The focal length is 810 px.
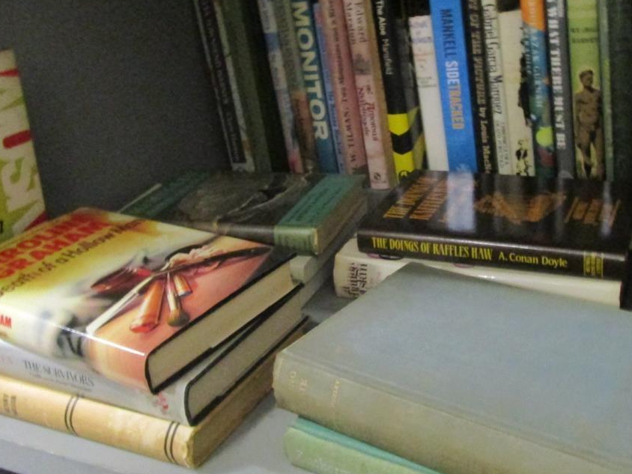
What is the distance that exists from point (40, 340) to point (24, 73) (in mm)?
309

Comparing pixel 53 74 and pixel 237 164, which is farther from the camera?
pixel 237 164

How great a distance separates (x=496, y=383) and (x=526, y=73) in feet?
1.29

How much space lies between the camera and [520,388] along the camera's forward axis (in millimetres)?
531

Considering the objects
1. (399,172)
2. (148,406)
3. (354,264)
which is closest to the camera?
(148,406)

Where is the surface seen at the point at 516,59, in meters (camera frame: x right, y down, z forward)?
(0.21, -0.18, 0.81)

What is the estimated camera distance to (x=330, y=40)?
899 millimetres

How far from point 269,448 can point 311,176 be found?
0.36 m

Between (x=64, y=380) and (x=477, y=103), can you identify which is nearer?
(x=64, y=380)

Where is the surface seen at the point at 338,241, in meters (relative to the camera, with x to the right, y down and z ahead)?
(0.02, 0.00, 0.82)

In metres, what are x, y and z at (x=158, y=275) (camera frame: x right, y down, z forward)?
(-0.13, 0.03, 0.68)

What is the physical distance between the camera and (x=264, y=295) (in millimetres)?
682

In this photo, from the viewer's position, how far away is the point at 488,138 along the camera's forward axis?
34.4 inches

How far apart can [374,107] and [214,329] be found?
0.37 m

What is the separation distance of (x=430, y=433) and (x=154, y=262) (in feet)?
0.97

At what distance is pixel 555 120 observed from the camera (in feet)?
2.70

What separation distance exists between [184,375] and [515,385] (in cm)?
24

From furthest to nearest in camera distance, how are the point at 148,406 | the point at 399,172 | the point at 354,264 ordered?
the point at 399,172, the point at 354,264, the point at 148,406

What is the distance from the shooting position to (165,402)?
0.61 meters

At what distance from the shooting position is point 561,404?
1.68 ft

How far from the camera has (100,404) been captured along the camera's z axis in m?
0.65

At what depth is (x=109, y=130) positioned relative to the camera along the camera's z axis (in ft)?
3.01

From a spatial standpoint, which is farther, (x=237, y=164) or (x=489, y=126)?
(x=237, y=164)
